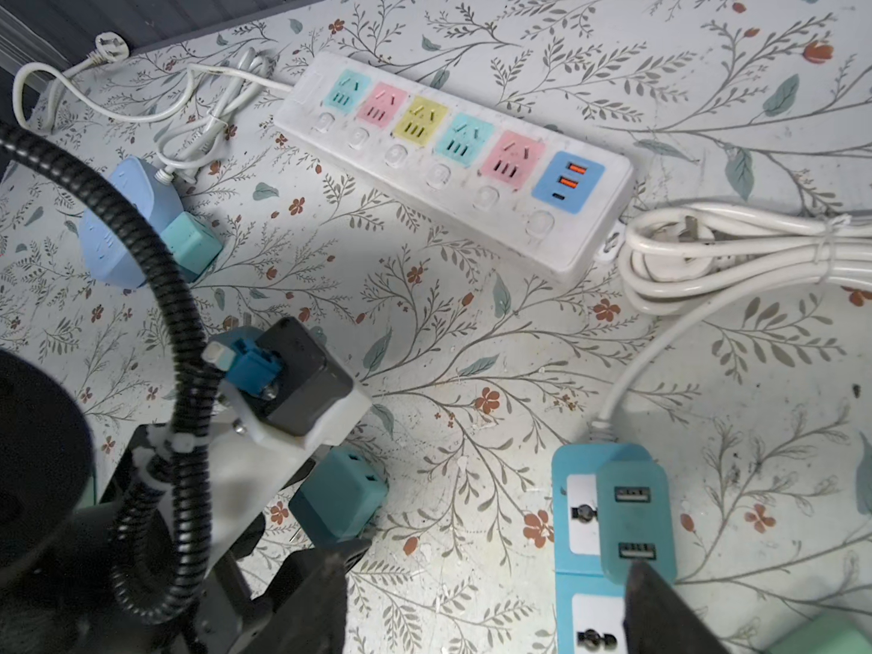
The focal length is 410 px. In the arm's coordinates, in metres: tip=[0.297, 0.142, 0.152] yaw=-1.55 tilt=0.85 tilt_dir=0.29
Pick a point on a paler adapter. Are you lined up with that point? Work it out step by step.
Paler adapter: at (634, 519)
Spot straight below the gripper: (549, 542)
Offset right in the image ~ 0.040 m
Offset up in the image ~ 0.010 m
Image right, in the arm's axes = (cos(yaw), sin(yaw)) = (cos(-1.55), sin(-1.55)) = (0.021, -1.000)
Image up, in the arm's axes = (-sin(yaw), cos(yaw)) = (1.000, 0.021)
Move = offset right * image right + offset up * image up = 0.040 * (0.021, -1.000) + 0.010 * (1.000, 0.021) = (0.011, -0.040) m
Goal = tip + move = (0.297, 0.142) + (0.011, -0.040) = (0.308, 0.102) m
Length of the move = sqrt(0.011**2 + (-0.040)**2) = 0.041 m
Lined up (within 0.02 m)? 0.041 >= 0.02, so no
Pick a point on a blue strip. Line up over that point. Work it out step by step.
Blue strip: at (592, 638)
Spot straight below the gripper: (549, 542)
Offset right in the image ~ 0.017 m
Offset up in the image ~ -0.036 m
Image right, in the arm's axes = (cos(yaw), sin(yaw)) = (cos(-1.55), sin(-1.55)) = (0.021, -1.000)
Image up, in the arm's axes = (-sin(yaw), cos(yaw)) = (1.000, 0.021)
Move = offset right * image right + offset up * image up = 0.017 * (0.021, -1.000) + (-0.036) * (1.000, 0.021) = (-0.036, -0.018) m
Goal = tip + move = (0.297, 0.142) + (-0.036, -0.018) = (0.261, 0.124) m
Length of the move = sqrt((-0.036)**2 + (-0.018)**2) = 0.040 m
Lined up to begin with (within 0.02 m)? 0.040 >= 0.02, so no
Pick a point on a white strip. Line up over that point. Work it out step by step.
White strip: at (454, 157)
Spot straight below the gripper: (549, 542)
Offset right in the image ~ -0.049 m
Offset up in the image ~ 0.227 m
Image right, in the arm's axes = (cos(yaw), sin(yaw)) = (cos(-1.55), sin(-1.55)) = (0.021, -1.000)
Image up, in the arm's axes = (-sin(yaw), cos(yaw)) = (1.000, 0.021)
Move = offset right * image right + offset up * image up = -0.049 * (0.021, -1.000) + 0.227 * (1.000, 0.021) = (0.226, 0.054) m
Goal = tip + move = (0.297, 0.142) + (0.226, 0.054) = (0.523, 0.196) m
Length of the move = sqrt(0.226**2 + 0.054**2) = 0.232 m
Lined up to begin with (within 0.02 m)? 0.232 >= 0.02, so no
